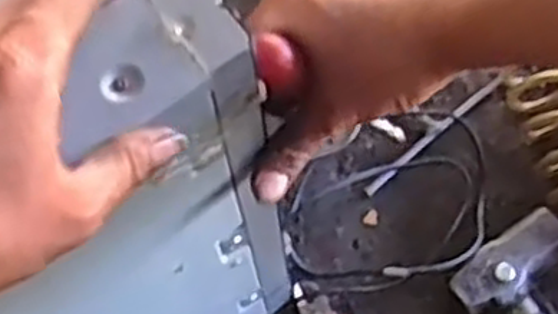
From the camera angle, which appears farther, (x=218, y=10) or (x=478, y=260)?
(x=478, y=260)

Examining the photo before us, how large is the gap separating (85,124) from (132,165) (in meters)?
0.032

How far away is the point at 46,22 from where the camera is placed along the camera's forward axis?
13.81 inches

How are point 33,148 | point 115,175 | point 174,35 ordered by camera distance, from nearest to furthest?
point 33,148 → point 115,175 → point 174,35

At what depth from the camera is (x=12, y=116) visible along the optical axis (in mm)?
337

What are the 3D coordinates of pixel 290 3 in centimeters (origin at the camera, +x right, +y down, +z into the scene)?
(0.6, -7.6, 48.4)

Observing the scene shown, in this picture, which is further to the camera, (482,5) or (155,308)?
(155,308)

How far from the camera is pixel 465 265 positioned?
0.772 metres

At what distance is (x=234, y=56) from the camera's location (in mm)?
415

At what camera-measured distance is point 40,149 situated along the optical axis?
0.345 m

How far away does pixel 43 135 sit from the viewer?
1.134 feet

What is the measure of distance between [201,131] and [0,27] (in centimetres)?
11.9

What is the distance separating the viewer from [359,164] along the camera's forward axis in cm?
85.0

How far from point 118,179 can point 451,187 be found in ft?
1.631

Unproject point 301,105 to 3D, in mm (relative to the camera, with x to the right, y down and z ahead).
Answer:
(12, -26, 491)

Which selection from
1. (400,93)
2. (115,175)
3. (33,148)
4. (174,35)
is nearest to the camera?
(33,148)

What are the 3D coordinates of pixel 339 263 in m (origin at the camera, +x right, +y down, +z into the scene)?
(0.051, 0.089, 0.817)

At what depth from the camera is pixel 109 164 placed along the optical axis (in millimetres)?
377

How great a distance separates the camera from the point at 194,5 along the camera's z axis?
42.0 cm

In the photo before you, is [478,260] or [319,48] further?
[478,260]

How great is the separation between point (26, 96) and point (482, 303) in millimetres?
500

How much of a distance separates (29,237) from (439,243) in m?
0.522

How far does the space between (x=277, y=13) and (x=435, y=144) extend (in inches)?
15.39
